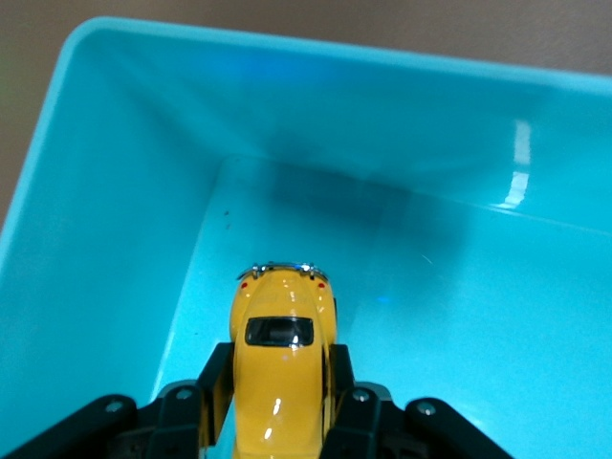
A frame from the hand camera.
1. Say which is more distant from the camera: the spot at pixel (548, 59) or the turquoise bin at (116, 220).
Checking the spot at pixel (548, 59) against the turquoise bin at (116, 220), the farther from the camera turns out to be the spot at pixel (548, 59).
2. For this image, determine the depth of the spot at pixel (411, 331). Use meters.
The spot at pixel (411, 331) sits 0.183 metres from the camera.
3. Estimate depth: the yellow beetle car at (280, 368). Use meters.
Seen from the camera, the yellow beetle car at (280, 368) lies at a depth of 0.135 metres.
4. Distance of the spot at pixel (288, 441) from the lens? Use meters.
The camera is separated from the spot at pixel (288, 441) by 0.131 metres.
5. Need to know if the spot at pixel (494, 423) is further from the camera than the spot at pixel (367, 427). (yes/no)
yes
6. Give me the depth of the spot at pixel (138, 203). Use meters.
Judging by eye, the spot at pixel (138, 203) is 0.167 metres from the camera.
